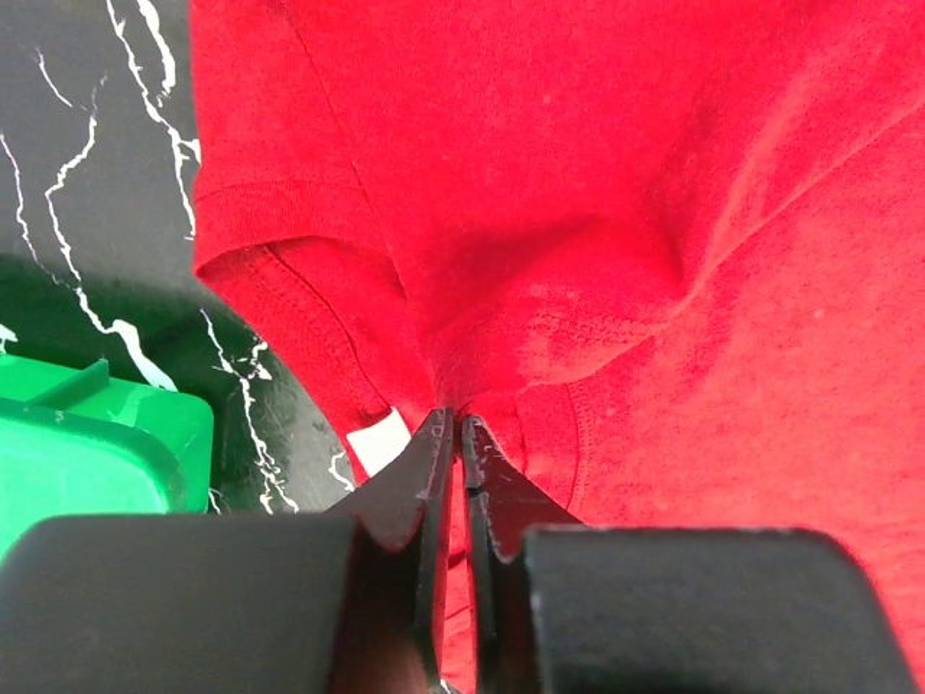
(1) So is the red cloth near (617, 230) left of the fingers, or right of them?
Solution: right
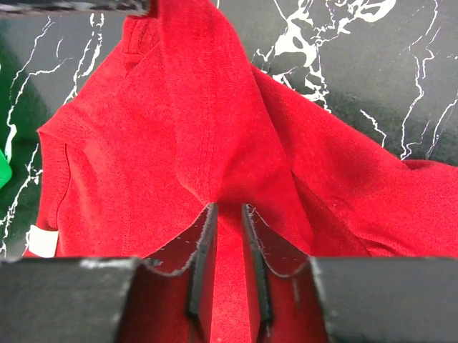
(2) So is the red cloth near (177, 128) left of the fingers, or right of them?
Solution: left
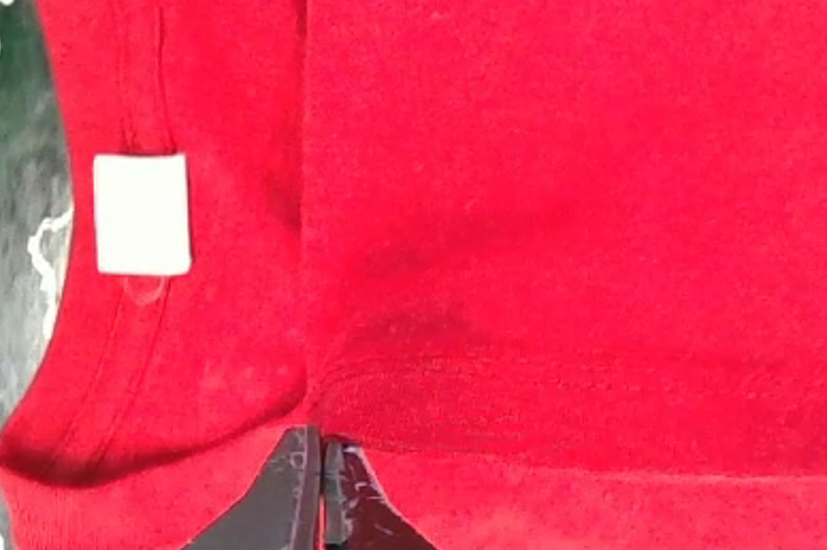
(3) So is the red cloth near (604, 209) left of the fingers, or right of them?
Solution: right
